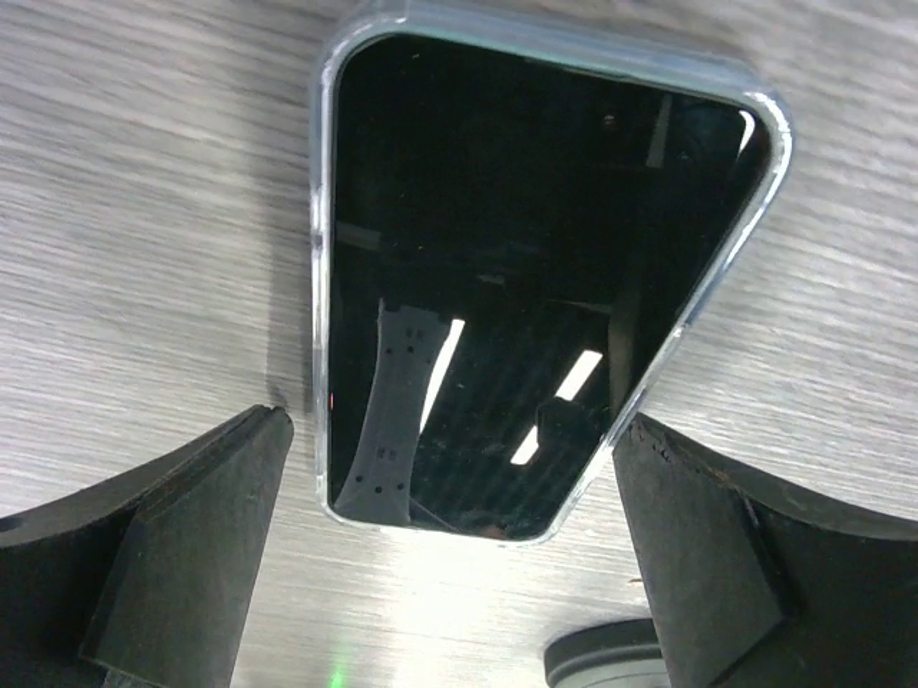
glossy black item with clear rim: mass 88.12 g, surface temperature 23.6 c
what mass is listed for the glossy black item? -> its listed mass is 88.12 g.
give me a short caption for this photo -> dark phone between gripper fingers
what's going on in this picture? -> a glossy black phone-like object with a clear rim lies on a grey wood-grain surface, between two dark gripper fingers.
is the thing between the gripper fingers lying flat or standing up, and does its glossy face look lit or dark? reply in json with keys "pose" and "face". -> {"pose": "lying flat", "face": "dark"}
What lateral correction lines the TCP up with the phone at pixel (502, 215) in m? Answer in JSON. Count right as positive. -> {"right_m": 0.011}
